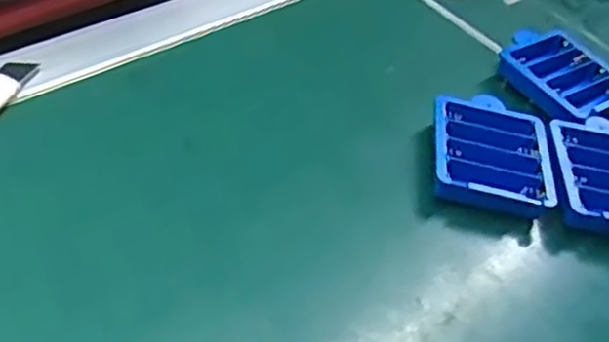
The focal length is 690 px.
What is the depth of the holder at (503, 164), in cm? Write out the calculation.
Edge pixels: (434, 157), (550, 157)
Actual span ~ 6.6 cm
Apparent span = 550 - 434 = 116 px
Distance from the camera = focal length * actual span / apparent span = 690 * 6.6 / 116 = 39.3 cm
